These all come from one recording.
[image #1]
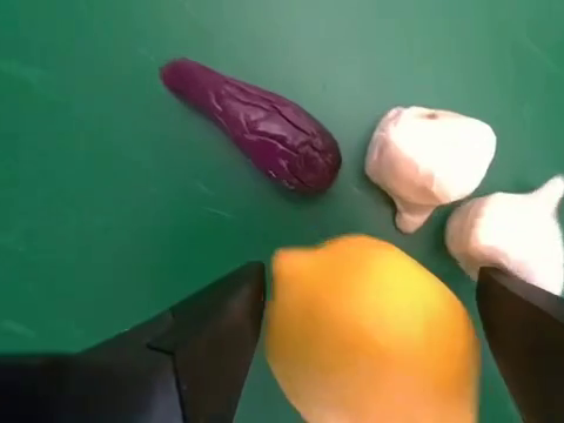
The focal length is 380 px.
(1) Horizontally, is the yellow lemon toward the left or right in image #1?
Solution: right
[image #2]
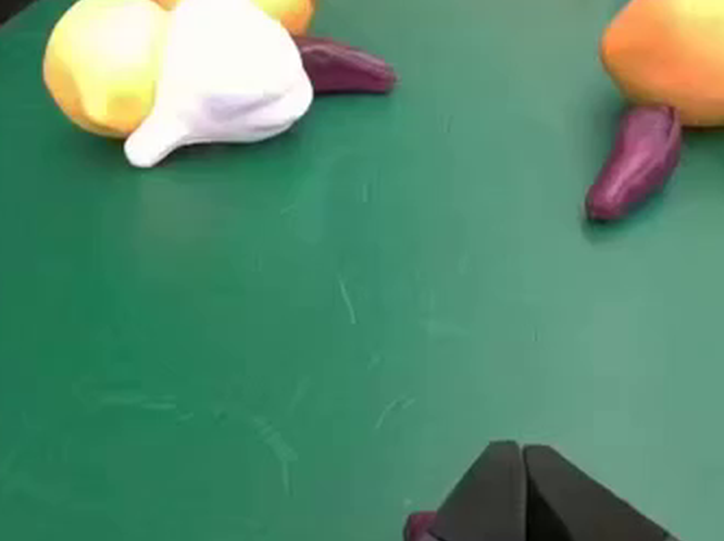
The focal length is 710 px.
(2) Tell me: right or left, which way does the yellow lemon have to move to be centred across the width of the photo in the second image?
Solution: right
